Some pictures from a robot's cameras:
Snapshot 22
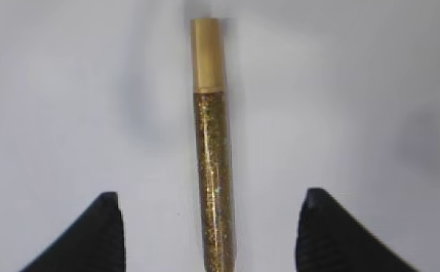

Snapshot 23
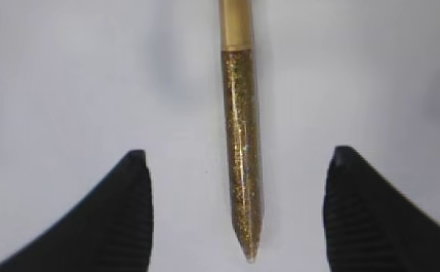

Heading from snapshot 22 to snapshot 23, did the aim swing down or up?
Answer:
Down
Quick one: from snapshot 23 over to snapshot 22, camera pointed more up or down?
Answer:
Up
